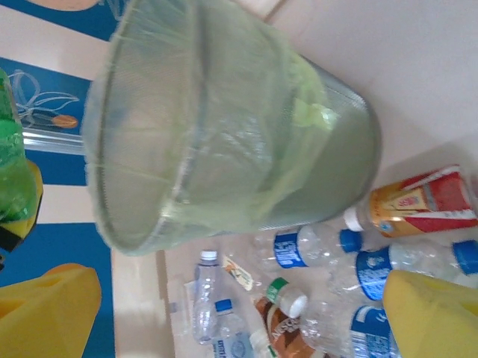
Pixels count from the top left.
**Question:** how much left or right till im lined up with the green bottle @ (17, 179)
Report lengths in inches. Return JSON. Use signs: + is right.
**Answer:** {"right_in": -6.6}

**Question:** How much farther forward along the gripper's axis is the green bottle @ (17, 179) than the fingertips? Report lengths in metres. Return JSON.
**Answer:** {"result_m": 0.125}

